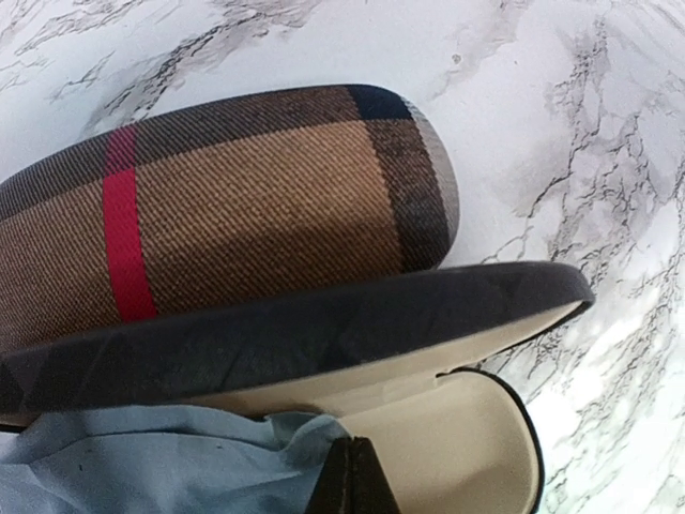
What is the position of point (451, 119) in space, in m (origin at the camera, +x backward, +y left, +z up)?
(-0.134, -0.041, 0.058)

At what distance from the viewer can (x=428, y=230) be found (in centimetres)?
8.9

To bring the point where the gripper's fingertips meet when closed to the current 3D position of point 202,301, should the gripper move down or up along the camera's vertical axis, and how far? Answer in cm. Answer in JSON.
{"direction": "up", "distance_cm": 4.5}

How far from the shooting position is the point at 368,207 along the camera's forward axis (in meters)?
0.084

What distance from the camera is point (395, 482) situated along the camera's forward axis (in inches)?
3.98

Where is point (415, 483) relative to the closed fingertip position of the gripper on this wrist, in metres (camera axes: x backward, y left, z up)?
(-0.007, -0.020, -0.017)

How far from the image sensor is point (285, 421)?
0.093 meters

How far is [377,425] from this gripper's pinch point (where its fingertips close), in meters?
0.016

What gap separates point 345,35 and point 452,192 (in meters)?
0.091

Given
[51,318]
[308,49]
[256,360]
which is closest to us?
[256,360]

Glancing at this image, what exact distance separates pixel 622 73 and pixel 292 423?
0.841 ft

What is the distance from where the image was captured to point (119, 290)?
72 millimetres

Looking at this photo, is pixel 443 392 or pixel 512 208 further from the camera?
pixel 512 208

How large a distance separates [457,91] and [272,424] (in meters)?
0.142

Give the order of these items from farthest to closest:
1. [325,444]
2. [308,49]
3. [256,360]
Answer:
[308,49] → [325,444] → [256,360]

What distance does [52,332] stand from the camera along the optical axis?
6.9cm

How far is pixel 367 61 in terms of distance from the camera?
0.133 meters

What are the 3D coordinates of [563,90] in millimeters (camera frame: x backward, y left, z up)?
(-147, -109, 88)

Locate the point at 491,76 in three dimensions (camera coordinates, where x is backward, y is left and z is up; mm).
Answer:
(-141, -65, 85)

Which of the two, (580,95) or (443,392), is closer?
(443,392)

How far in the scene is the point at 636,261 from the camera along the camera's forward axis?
0.456ft

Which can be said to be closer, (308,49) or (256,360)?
(256,360)

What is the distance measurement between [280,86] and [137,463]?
141mm

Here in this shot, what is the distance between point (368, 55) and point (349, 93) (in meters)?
0.059

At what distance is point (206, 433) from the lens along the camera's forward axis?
90 millimetres

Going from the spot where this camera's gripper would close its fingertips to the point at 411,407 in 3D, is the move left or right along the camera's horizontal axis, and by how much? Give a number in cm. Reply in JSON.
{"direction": "right", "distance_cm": 1.9}
